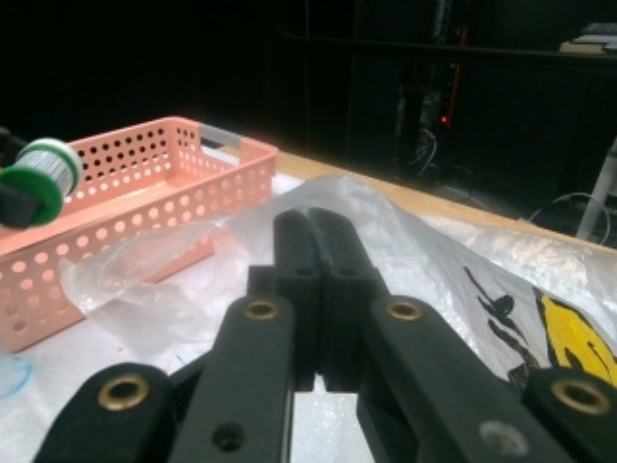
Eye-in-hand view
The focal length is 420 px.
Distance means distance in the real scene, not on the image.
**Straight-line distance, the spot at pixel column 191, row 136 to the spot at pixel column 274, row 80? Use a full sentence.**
The vector from the spot at pixel column 191, row 136 to the spot at pixel column 274, row 80 has a length of 106 centimetres.

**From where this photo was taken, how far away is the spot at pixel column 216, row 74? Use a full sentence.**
The distance between the camera and the spot at pixel column 216, row 74 comes out to 144 centimetres.

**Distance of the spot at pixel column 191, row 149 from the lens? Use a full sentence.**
The scene depth at the spot at pixel column 191, row 149 is 52 centimetres.

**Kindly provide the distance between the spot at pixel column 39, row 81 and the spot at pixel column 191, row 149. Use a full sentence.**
Taking depth into account, the spot at pixel column 39, row 81 and the spot at pixel column 191, row 149 are 75 centimetres apart.

